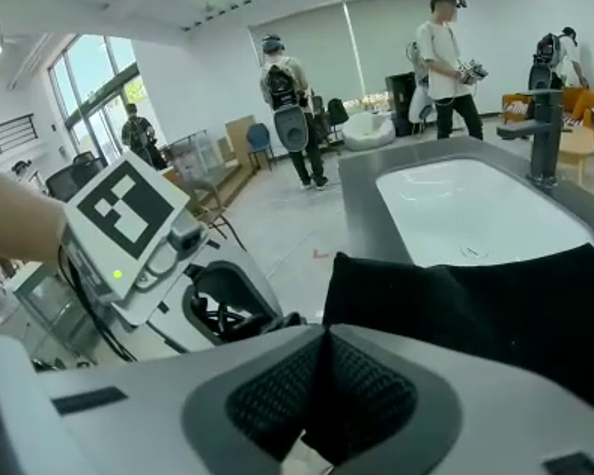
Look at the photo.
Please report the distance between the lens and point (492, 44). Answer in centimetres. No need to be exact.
Somewhere near 238 centimetres.
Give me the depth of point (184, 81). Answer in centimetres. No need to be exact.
381 centimetres, roughly.
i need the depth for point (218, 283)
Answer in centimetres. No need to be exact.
Point (218, 283) sits about 24 centimetres away.
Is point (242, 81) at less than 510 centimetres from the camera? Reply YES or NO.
YES
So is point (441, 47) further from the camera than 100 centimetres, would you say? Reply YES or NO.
YES
